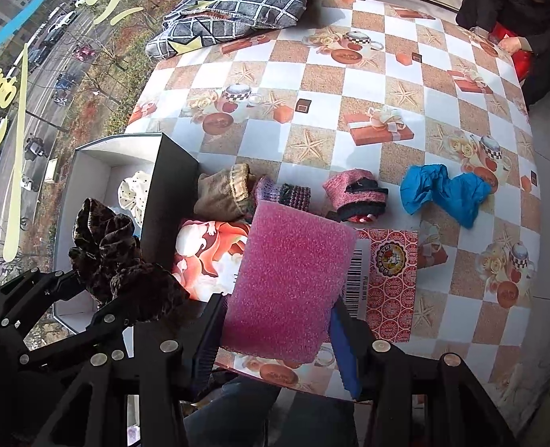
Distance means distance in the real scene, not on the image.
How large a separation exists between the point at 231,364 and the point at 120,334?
9.14 inches

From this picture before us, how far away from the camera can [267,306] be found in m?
0.100

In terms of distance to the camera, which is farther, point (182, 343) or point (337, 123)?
point (337, 123)

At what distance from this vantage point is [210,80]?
374 mm

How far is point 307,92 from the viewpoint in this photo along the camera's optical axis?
0.335m

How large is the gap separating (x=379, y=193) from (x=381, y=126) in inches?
5.03

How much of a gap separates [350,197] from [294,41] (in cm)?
32.1

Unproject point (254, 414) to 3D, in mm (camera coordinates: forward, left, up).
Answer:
(385, 42, -383)

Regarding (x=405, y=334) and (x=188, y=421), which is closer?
(x=405, y=334)

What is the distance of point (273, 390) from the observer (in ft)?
1.690

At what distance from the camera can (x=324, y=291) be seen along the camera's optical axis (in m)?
0.102

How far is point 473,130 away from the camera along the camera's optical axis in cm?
27.7

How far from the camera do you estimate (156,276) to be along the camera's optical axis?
15.2 cm

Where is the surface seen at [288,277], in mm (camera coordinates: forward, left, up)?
(102, -6, -22)

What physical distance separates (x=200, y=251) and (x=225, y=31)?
398 millimetres

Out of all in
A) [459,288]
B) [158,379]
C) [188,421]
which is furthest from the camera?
[188,421]

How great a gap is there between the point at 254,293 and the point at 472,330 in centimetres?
33.9

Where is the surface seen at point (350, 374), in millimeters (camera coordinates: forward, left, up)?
(68, -25, -50)

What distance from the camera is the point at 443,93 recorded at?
0.293 m

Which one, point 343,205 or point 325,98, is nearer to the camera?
point 343,205

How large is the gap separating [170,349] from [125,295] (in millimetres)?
87

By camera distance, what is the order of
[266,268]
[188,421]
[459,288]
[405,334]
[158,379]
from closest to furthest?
[158,379]
[266,268]
[405,334]
[459,288]
[188,421]

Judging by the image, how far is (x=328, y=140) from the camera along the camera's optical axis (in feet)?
1.047
